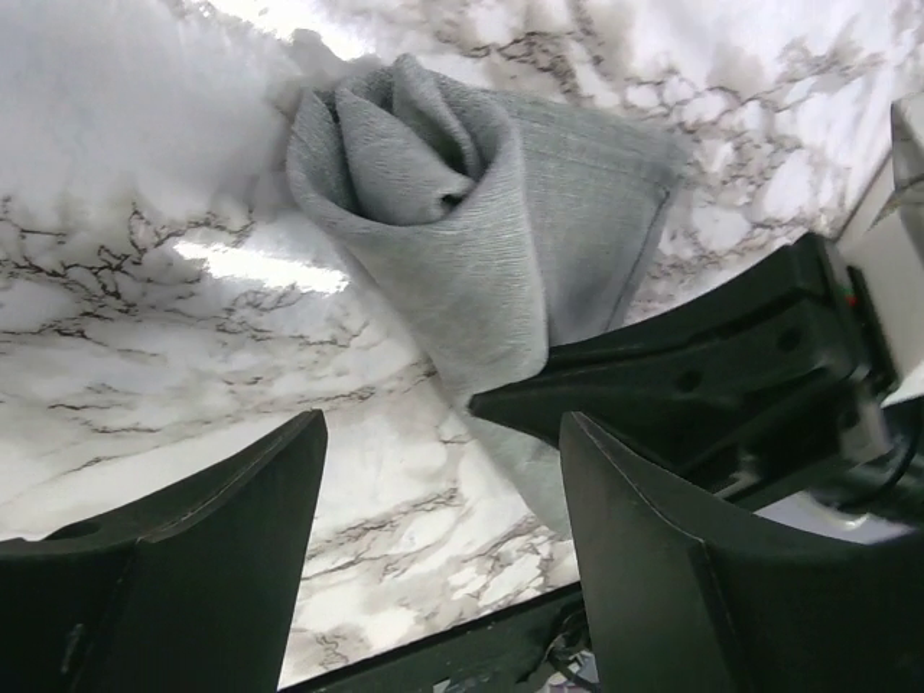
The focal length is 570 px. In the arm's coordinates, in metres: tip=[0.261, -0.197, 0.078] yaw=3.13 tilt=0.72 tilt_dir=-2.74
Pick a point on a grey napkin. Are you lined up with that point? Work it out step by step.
Grey napkin: at (501, 215)
Where the gripper would land, going straight down: (328, 324)
Gap right in the image ≈ 0.039 m
Gap up in the image ≈ 0.042 m
Image right, in the arm's axes = (cos(yaw), sin(yaw)) = (cos(3.13), sin(3.13)) = (-1.000, 0.012)
Image up, in the arm's axes = (-sin(yaw), cos(yaw)) = (-0.012, -1.000)
Move = gap right * image right + gap up * image up = 0.039 * (-1.000, 0.012) + 0.042 * (-0.012, -1.000) = (-0.040, -0.042) m
Goal = tip + move = (0.261, -0.197) + (-0.040, -0.042) = (0.221, -0.239) m
Length of the move = sqrt((-0.040)^2 + (-0.042)^2) = 0.058 m
Lined up (within 0.02 m)? 0.058 >= 0.02, so no
